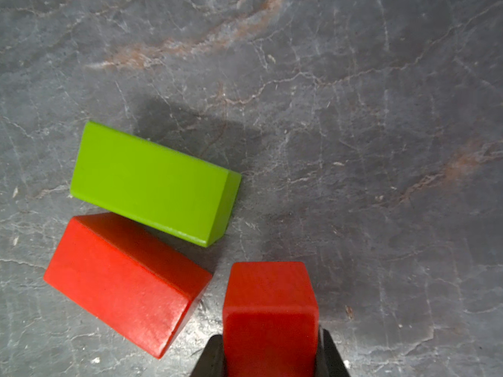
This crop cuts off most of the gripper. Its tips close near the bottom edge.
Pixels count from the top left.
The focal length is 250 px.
What's the horizontal offset of the red block at (137, 284) from the tool tip in this view? Answer in a sentence. Answer: It comes to 0.050 meters left.
Camera view: the green block at (162, 187) left or right of the gripper? Tell me briefly. Answer: Left!
For the tool to point directly at the green block at (162, 187), does it move up or down in the camera picture? Tell me briefly. Answer: Needs to go up.
